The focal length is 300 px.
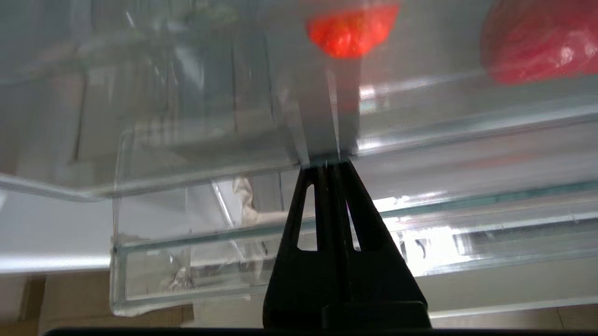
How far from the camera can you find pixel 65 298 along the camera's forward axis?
1.181m

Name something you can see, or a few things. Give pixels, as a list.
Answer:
- fridge drawer (196, 168)

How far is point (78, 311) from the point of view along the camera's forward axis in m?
1.160

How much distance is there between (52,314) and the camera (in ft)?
3.878
